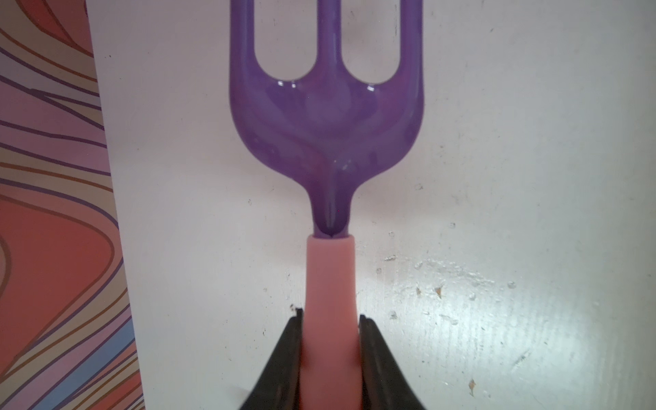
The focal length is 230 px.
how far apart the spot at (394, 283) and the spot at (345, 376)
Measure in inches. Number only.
3.6
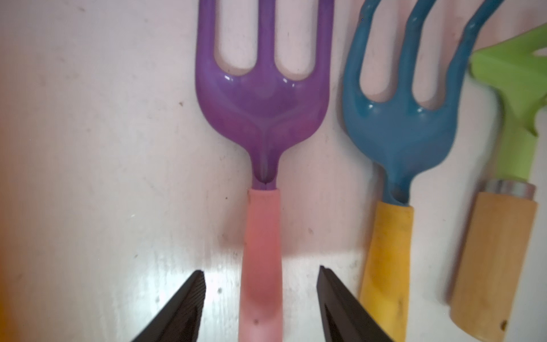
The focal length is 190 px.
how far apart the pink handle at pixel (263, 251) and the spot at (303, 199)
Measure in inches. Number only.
1.6
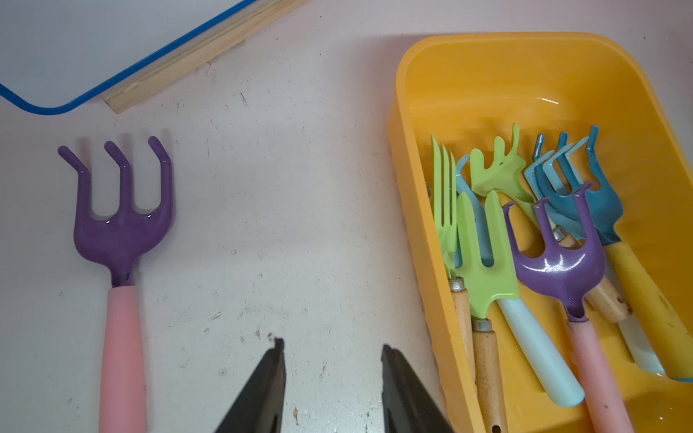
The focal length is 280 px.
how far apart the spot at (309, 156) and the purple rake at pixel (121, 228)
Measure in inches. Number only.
6.4
